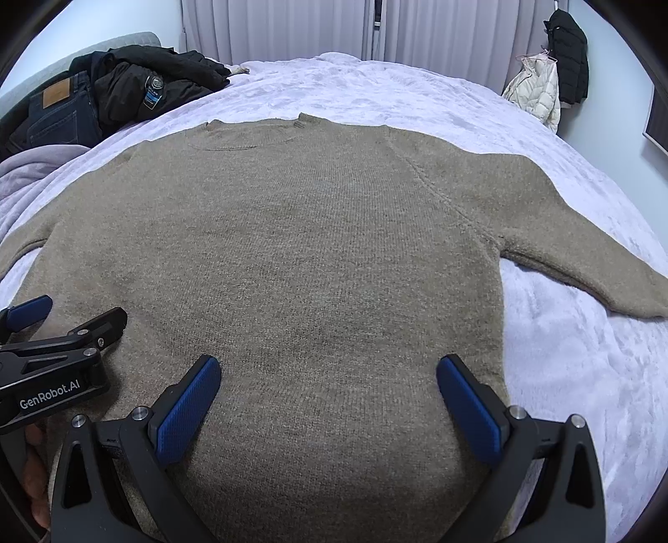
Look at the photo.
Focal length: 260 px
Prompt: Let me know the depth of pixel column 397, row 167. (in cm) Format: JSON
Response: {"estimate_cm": 19.0}

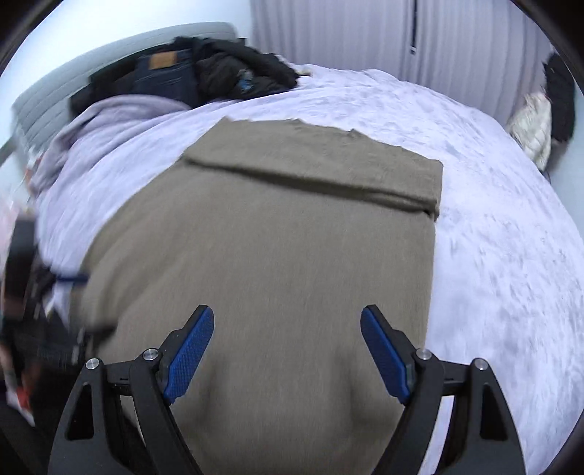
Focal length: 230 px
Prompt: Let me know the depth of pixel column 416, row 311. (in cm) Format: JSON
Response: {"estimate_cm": 16.2}

